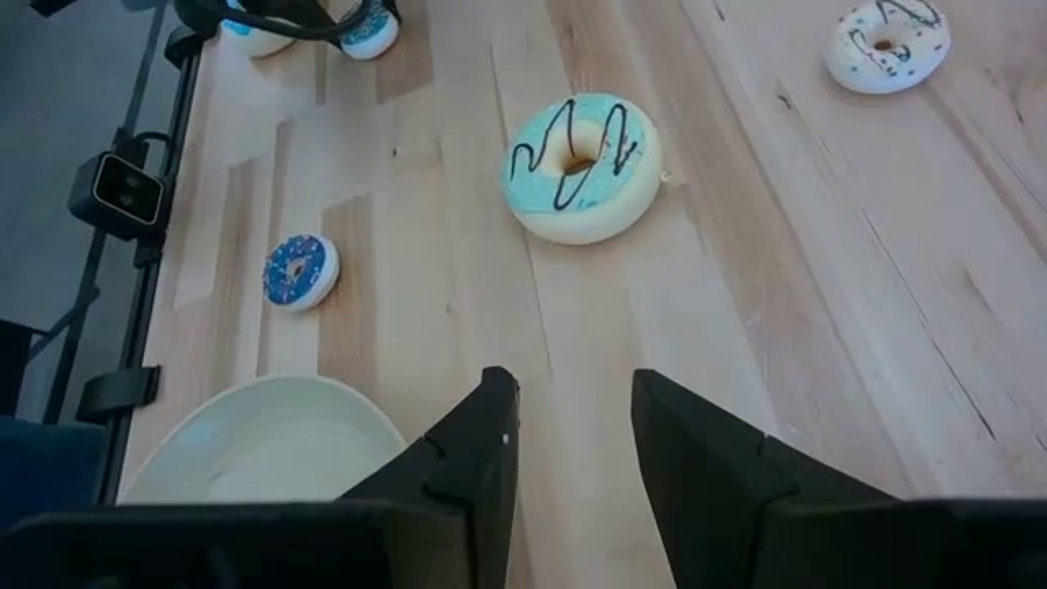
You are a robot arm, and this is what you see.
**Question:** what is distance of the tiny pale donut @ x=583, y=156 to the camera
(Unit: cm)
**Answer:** 27.4 centimetres

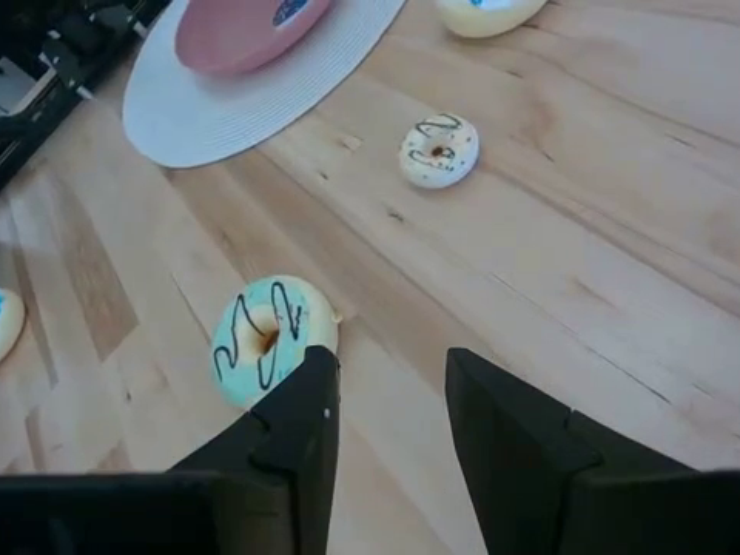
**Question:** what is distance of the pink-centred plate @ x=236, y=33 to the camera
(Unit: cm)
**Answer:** 49.4 centimetres

